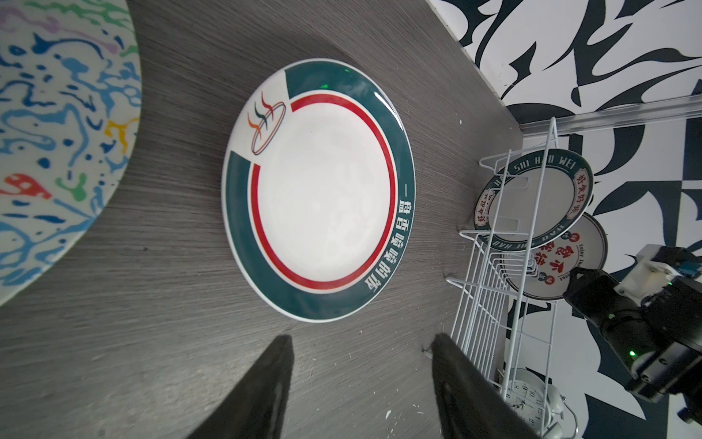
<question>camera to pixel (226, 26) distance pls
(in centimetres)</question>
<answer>16.7 cm</answer>
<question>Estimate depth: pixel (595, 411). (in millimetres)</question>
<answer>583 mm</answer>
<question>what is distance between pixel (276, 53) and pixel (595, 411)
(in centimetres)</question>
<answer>92.8 cm</answer>
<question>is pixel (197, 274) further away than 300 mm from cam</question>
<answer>no</answer>
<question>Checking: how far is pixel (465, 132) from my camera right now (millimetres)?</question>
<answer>437 mm</answer>
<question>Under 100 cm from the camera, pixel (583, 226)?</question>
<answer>yes</answer>
